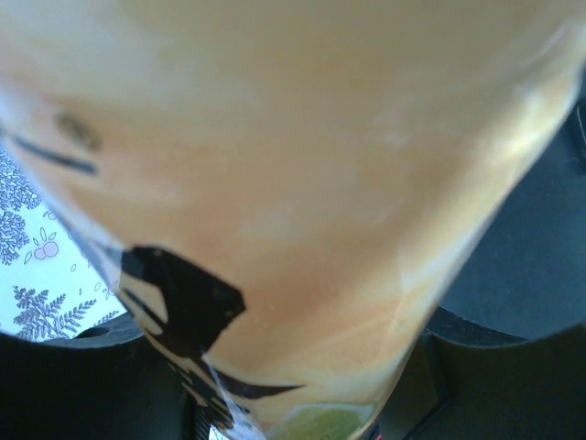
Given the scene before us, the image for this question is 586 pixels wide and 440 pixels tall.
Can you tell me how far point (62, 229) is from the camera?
263mm

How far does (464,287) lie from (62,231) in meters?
0.358

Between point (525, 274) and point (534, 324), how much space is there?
0.054m

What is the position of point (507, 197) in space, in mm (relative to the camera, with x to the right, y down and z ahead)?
(226, -24, 369)

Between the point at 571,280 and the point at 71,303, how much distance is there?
1.598 feet

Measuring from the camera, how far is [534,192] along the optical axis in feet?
1.239

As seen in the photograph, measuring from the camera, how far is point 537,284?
377mm

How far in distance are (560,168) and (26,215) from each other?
19.94 inches

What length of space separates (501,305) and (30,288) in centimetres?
42.1

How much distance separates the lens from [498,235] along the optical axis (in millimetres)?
365

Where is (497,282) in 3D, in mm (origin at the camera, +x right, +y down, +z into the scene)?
(214, 64, 365)

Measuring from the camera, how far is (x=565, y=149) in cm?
38.9

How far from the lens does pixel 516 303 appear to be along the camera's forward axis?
37.1 centimetres

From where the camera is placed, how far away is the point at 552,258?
0.383 metres

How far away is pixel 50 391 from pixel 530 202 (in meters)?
0.440

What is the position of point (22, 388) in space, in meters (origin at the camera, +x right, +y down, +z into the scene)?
(-0.030, 0.019, 0.040)

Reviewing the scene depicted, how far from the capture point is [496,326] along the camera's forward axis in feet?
1.196

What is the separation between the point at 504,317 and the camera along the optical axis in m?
0.367
